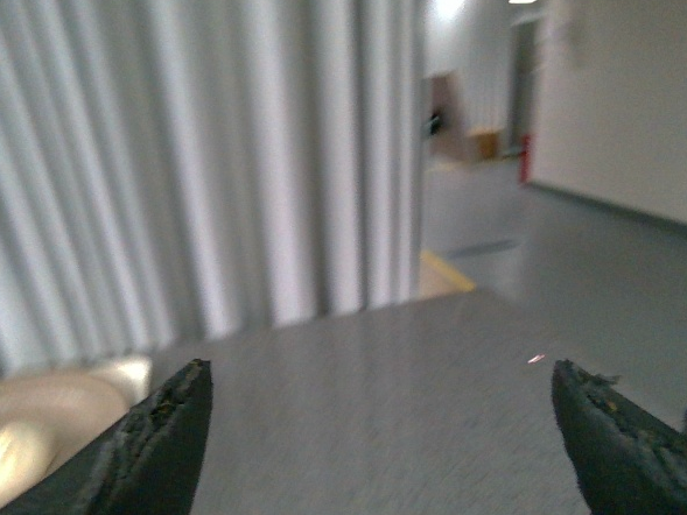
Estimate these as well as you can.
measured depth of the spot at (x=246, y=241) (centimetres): 64.4
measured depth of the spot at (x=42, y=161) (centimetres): 49.8
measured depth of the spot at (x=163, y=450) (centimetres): 7.5
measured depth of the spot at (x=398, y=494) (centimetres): 37.8
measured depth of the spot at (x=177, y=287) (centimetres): 61.4
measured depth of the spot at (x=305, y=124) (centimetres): 59.7
